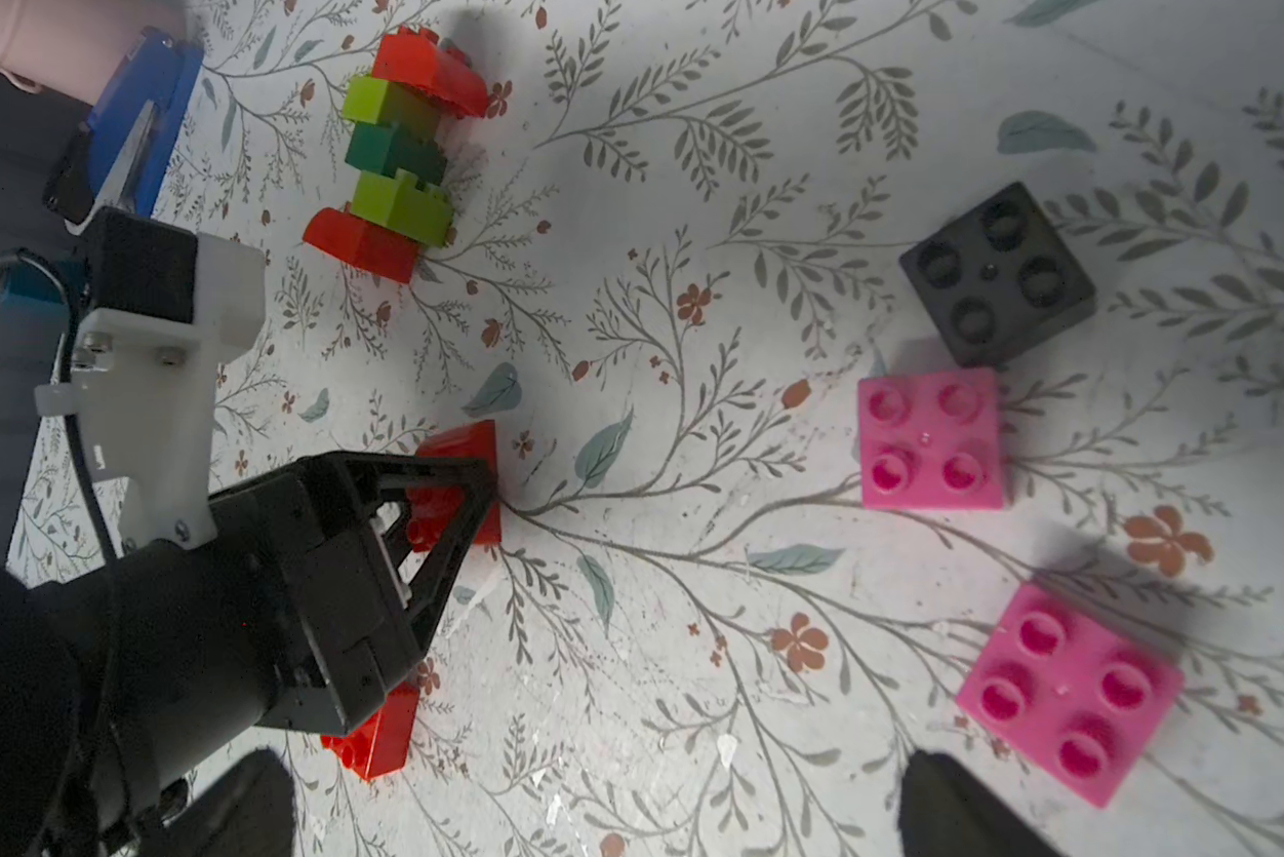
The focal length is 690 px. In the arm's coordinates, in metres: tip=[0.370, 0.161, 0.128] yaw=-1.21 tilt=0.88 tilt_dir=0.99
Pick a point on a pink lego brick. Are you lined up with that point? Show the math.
Pink lego brick: pixel (1068, 690)
Spot straight below the gripper: (857, 677)
Error right in the image ≈ 0.050 m
Error up in the image ≈ 0.005 m
Image right, in the arm's axes = (cos(yaw), sin(yaw)) = (cos(-1.21), sin(-1.21)) = (0.353, -0.936)
Image up, in the arm's axes = (-sin(yaw), cos(yaw)) = (0.936, 0.353)
Move = error right × image right + error up × image up = 0.050 × (0.353, -0.936) + 0.005 × (0.936, 0.353) = (0.022, -0.045) m
Goal = tip + move = (0.370, 0.161) + (0.022, -0.045) = (0.392, 0.116) m
Distance to move = √(0.022² + (-0.045)²) = 0.050 m
Lined up (within 0.02 m)? 0.050 ≥ 0.02, so no
